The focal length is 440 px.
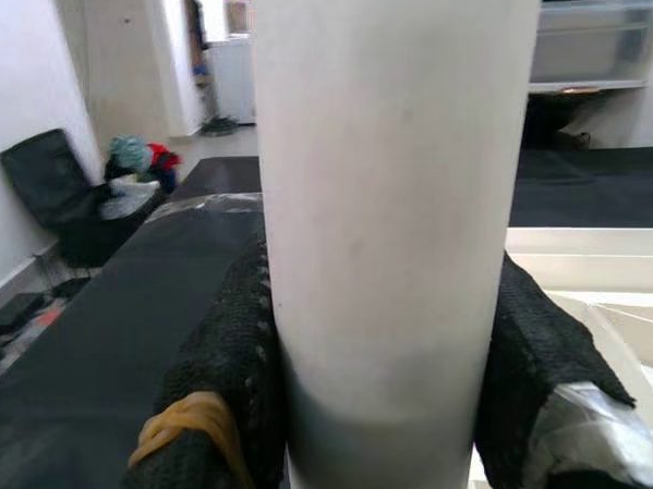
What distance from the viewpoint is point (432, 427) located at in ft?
0.205

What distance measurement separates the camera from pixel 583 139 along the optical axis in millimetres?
840

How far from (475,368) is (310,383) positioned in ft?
0.077

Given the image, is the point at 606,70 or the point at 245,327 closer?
the point at 245,327

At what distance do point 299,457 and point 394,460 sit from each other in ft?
0.053

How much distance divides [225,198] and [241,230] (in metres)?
0.102

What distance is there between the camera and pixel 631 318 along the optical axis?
11.47 inches

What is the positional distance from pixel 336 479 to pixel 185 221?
0.513m

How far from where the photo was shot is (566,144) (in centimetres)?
81.8

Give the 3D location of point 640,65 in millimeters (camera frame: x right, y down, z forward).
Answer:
(564, -321, 776)

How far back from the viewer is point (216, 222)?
1.770ft

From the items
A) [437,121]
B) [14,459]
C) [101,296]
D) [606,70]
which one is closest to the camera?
[437,121]

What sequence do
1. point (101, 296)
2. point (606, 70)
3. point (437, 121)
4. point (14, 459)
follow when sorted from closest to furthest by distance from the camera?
point (437, 121) < point (14, 459) < point (101, 296) < point (606, 70)

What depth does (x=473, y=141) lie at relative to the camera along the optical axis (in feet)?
0.173

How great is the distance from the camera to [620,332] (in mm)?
293

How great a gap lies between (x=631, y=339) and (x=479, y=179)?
1.010 feet

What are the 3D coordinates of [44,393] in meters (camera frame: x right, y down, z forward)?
(-0.195, 0.103, 0.308)

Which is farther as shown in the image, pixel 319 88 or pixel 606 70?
pixel 606 70

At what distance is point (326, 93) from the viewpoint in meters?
0.052

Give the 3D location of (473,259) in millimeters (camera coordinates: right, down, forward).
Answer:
(19, 2, 55)

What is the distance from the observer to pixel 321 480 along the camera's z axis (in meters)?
0.070

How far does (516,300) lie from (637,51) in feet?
3.077

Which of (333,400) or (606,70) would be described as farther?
(606,70)
